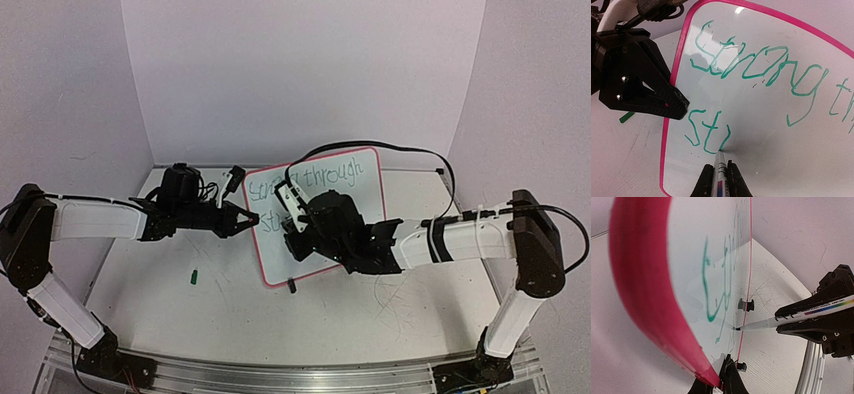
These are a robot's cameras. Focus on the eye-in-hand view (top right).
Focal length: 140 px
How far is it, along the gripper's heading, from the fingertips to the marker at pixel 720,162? 0.6 centimetres
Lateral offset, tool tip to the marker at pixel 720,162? 0.2 centimetres left
